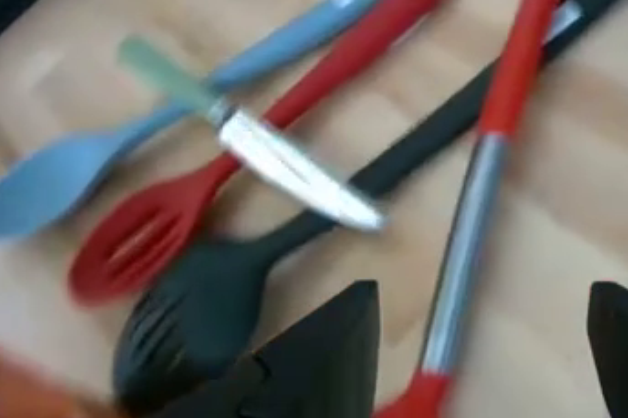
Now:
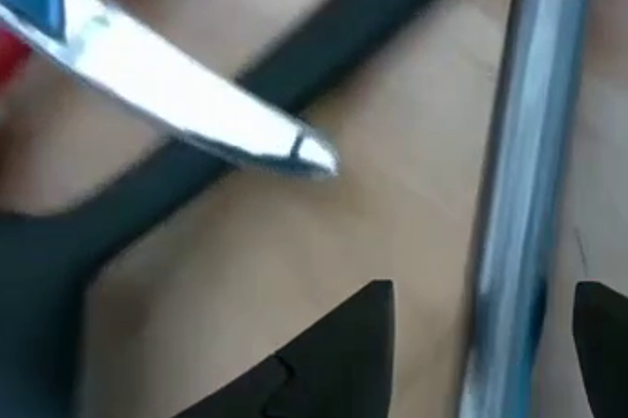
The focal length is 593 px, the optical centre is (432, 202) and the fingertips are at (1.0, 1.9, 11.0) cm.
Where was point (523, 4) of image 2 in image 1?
[476, 154]
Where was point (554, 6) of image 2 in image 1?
[488, 156]
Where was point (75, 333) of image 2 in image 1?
[261, 293]
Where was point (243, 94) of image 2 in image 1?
[344, 187]
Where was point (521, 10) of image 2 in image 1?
[475, 157]
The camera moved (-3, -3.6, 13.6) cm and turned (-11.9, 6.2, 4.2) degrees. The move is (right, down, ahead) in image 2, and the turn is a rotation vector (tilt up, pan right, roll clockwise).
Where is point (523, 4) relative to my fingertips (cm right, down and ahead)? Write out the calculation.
Same point in image 1: (476, 154)
Lens distortion: small
Corrected for the turn = (476, 154) rotated by (11.9, -6.2, -4.2) degrees = (404, 25)
Shift in x = 404 − 523 = -119 px
Pixels from centre = 404 − 432 = -28 px
Depth = (focal length × move right − pixels from centre × move ahead) ÷ shift = (593 × (-3) − (-28) × 13.6) ÷ (-119) = (-1779 − (-380.8)) ÷ (-119) = -1398.2 ÷ (-119) = 11.7 cm
Right of the camera = (x − centre x) × depth ÷ focal length = (523 − 432) × 11.7 ÷ 593 = 1.8 cm
Down from the camera = (y − centre y) × depth ÷ focal length = (4 − 202) × 11.7 ÷ 593 = -3.9 cm
From the fingertips = (right, down, depth) − fingertips = (1.8, -3.9, 11.7) − (1.0, 1.9, 11.0) = (0.8, -5.8, 0.7) cm
Between the fingers? no
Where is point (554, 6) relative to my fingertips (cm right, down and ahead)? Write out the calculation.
Same point in image 1: (488, 156)
Lens distortion: small
Corrected for the turn = (488, 156) rotated by (11.9, -6.2, -4.2) degrees = (416, 27)
Shift in x = 416 − 554 = -138 px
Pixels from centre = 416 − 432 = -16 px
Depth = (focal length × move right − pixels from centre × move ahead) ÷ shift = (593 × (-3) − (-16) × 13.6) ÷ (-138) = (-1779 − (-217.6)) ÷ (-138) = -1561.4 ÷ (-138) = 11.3 cm
Right of the camera = (x − centre x) × depth ÷ focal length = (554 − 432) × 11.3 ÷ 593 = 2.3 cm
Down from the camera = (y − centre y) × depth ÷ focal length = (6 − 202) × 11.3 ÷ 593 = -3.7 cm
From the fingertips = (right, down, depth) − fingertips = (2.3, -3.7, 11.3) − (1.0, 1.9, 11.0) = (1.3, -5.6, 0.3) cm
Between the fingers? no
